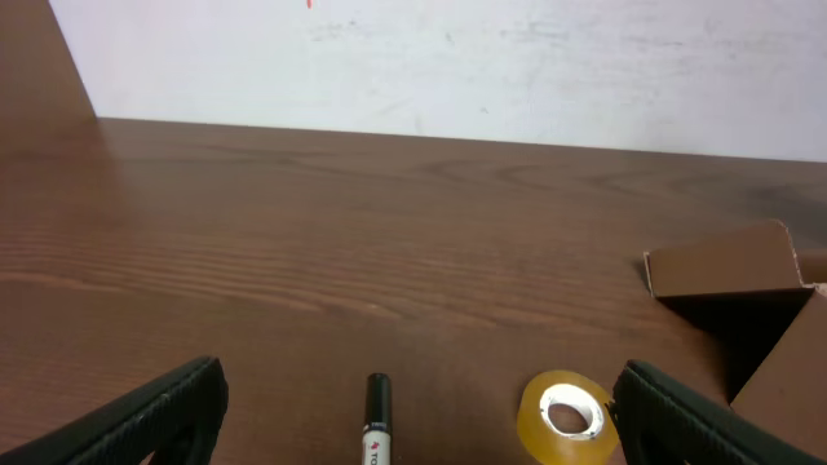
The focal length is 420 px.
The black-capped marker at (377, 401) is not as close as the tape roll at (558, 388) to which side edge of the photo, left or right?
Right.
Suppose the tape roll at (558, 388) and the black-capped marker at (377, 401) swapped positions. From the camera's view, which side of the black-capped marker at (377, 401) would the tape roll at (558, 388) sit on, right or left?
Left.
